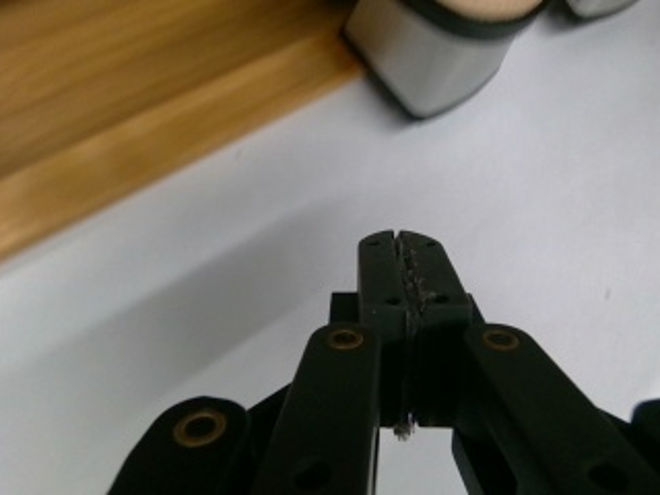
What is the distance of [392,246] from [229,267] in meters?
0.081

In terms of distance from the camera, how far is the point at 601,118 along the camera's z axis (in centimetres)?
20.1

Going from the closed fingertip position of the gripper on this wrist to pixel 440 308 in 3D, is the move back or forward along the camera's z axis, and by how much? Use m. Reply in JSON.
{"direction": "back", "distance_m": 0.035}

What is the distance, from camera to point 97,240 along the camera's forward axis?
15.8 cm

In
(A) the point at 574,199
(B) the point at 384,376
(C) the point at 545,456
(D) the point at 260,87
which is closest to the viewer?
(C) the point at 545,456

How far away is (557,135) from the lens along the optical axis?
0.195 metres

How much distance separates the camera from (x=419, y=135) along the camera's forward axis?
0.605ft

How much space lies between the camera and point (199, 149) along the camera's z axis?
0.163 metres

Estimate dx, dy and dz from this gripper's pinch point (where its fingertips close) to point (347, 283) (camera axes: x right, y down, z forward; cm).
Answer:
(-1.0, 0.6, 5.6)

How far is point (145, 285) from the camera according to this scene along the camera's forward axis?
0.158 m

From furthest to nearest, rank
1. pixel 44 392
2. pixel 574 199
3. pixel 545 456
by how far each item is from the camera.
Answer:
pixel 574 199 > pixel 44 392 > pixel 545 456

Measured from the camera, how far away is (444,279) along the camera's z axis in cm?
8.6

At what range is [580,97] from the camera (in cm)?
20.1

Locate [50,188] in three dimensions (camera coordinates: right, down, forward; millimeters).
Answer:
(-89, -19, 149)

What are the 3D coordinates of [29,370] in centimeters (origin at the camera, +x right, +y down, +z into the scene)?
(-9.5, 3.9, 14.8)

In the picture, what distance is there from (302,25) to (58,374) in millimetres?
155

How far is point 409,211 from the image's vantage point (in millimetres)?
178

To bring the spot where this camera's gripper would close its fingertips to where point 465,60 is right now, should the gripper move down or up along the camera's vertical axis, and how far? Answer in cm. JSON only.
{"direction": "up", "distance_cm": 7.1}

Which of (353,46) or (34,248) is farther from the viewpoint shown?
(353,46)

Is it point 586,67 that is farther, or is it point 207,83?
point 586,67

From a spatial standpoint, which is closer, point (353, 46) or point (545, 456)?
point (545, 456)

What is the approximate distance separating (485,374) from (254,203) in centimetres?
12.2

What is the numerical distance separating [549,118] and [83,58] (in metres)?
0.191

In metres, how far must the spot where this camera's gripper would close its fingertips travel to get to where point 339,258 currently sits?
0.059

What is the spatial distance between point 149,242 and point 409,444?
0.117m

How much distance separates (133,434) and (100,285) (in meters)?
0.050

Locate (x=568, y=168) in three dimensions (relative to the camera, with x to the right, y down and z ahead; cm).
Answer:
(10.7, -3.6, 19.3)
